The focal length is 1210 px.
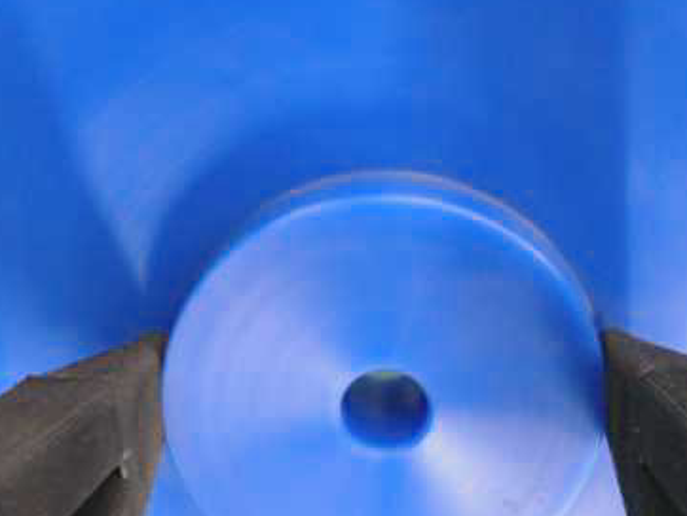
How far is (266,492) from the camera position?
16.7 cm

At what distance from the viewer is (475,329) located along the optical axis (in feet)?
0.527

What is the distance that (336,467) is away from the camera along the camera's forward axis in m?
0.166

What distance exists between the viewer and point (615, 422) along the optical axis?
0.150 m

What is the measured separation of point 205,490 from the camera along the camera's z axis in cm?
16.6

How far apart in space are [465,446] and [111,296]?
0.056 meters

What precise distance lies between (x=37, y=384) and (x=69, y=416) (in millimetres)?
13

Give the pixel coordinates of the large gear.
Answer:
(405, 84)

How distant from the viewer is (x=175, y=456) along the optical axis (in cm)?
16.5

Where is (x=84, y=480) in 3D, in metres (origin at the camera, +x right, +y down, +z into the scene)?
(-0.028, 0.024, 0.133)

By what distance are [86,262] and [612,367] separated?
0.253 feet

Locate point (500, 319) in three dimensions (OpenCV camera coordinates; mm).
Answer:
(21, 8, 160)

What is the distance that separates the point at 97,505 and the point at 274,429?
0.030m

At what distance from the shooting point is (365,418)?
0.170 meters

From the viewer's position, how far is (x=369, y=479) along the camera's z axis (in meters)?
0.166

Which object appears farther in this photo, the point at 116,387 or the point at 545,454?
the point at 545,454

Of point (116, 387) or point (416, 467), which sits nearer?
point (116, 387)
